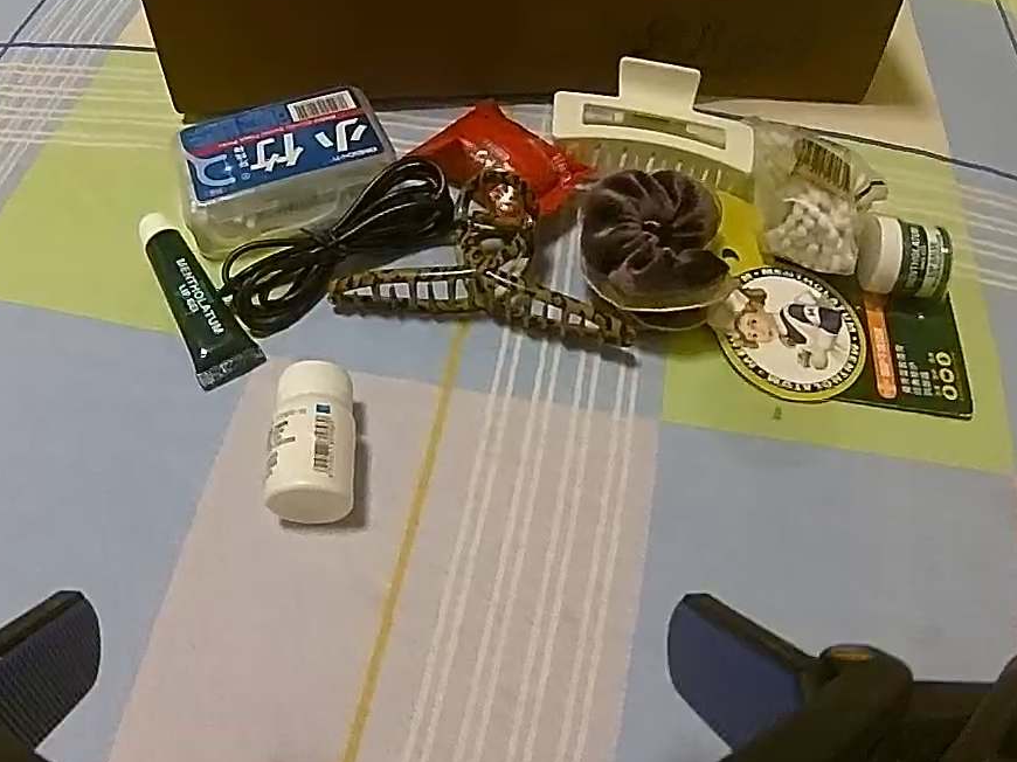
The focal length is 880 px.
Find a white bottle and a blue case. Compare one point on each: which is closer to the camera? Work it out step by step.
White bottle: at (315, 457), depth ≈ 27.7 cm
Blue case: at (283, 153), depth ≈ 33.4 cm
Depths: 27.7 < 33.4
Closer: white bottle
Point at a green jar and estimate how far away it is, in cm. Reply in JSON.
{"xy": [910, 255], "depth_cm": 31.2}
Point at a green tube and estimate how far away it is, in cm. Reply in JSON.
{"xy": [201, 305], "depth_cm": 32.7}
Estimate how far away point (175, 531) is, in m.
0.295
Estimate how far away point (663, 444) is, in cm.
30.1
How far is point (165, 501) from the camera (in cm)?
30.1
